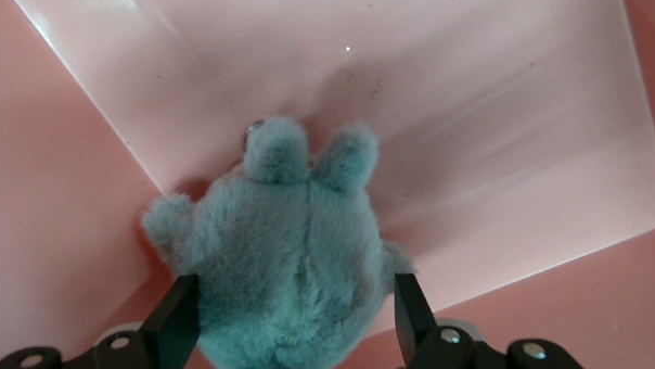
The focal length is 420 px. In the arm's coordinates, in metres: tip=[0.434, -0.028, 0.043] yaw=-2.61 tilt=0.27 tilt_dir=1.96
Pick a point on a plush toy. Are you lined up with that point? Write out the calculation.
Plush toy: pixel (290, 256)
Going straight down, the gripper lands at: (297, 289)
Offset right in the picture: about 0.000 m
Offset up in the picture: about 0.023 m
Picture right, in the arm's axes = (cos(yaw), sin(yaw)) = (cos(-2.61), sin(-2.61)) = (-0.862, -0.507)
Picture up, in the arm's axes = (-sin(yaw), cos(yaw)) = (0.507, -0.862)
Move = offset right * picture right + offset up * picture up = 0.000 * (-0.862, -0.507) + 0.023 * (0.507, -0.862) = (0.012, -0.020) m
New position = tip + move = (0.434, -0.028) + (0.012, -0.020) = (0.446, -0.048) m
Distance to move = sqrt(0.012^2 + (-0.020)^2) = 0.023 m
Lined up (within 0.02 m)? 0.023 >= 0.02, so no
